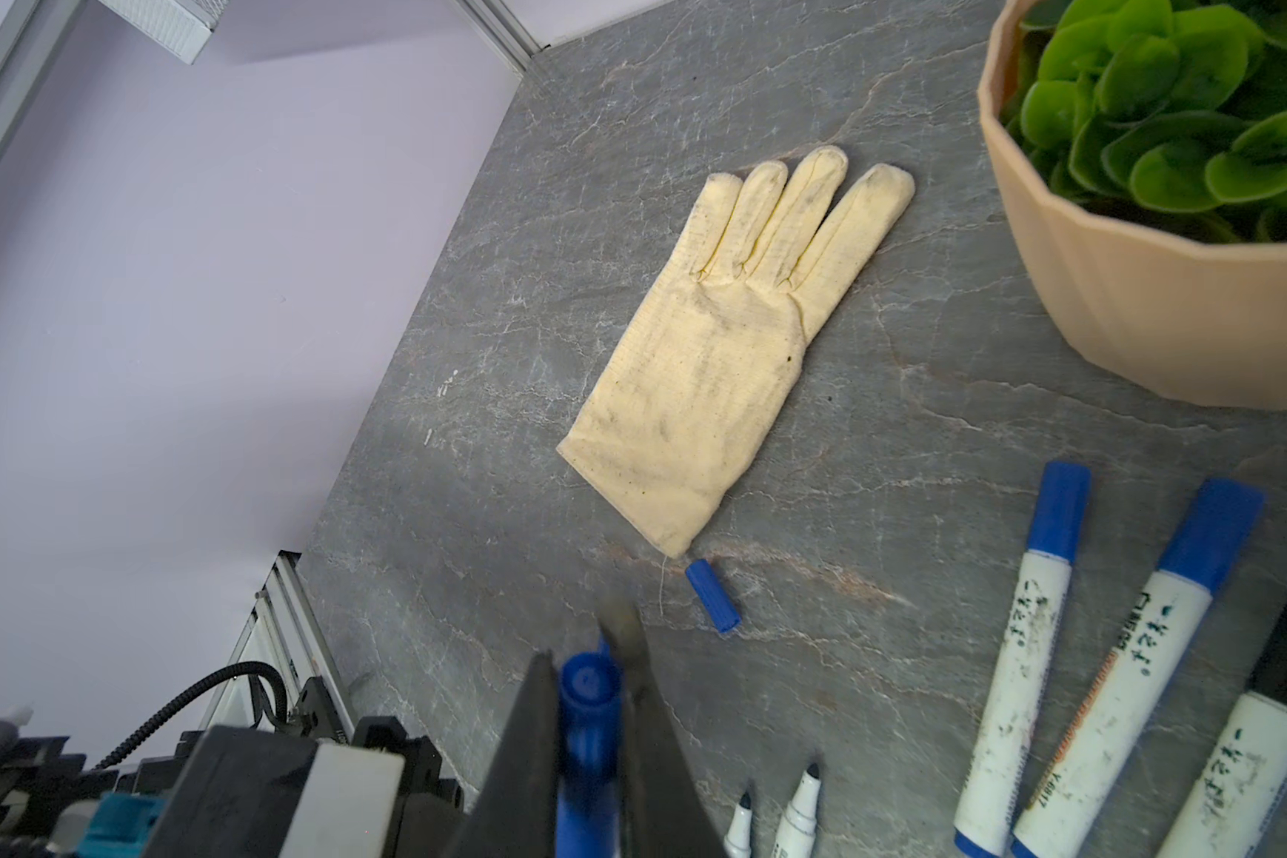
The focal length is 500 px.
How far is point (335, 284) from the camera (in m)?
0.61
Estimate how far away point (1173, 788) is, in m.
0.16
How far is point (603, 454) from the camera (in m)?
0.35
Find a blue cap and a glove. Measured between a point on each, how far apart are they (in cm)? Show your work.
Blue cap: at (1062, 501), depth ~ 18.8 cm
Glove: at (677, 415), depth ~ 31.8 cm
Gap across the image ~ 12.4 cm
Depth gap = 31.8 - 18.8 = 13.0 cm
Straight-line distance = sqrt(gap across the image**2 + depth gap**2) = sqrt(12.4**2 + 13.0**2) = 18.0 cm
